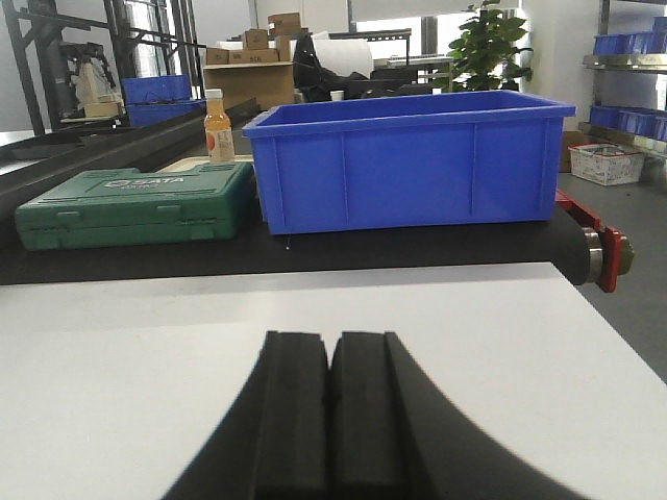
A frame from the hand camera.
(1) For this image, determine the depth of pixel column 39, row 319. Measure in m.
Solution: ~0.687 metres
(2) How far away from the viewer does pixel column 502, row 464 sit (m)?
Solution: ~0.074 metres
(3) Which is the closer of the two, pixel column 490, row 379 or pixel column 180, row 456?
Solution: pixel column 180, row 456
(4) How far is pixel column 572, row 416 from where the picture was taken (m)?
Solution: ~0.439 metres
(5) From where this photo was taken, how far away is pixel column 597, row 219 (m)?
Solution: ~0.802 metres
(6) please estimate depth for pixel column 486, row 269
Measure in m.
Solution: ~0.730 metres
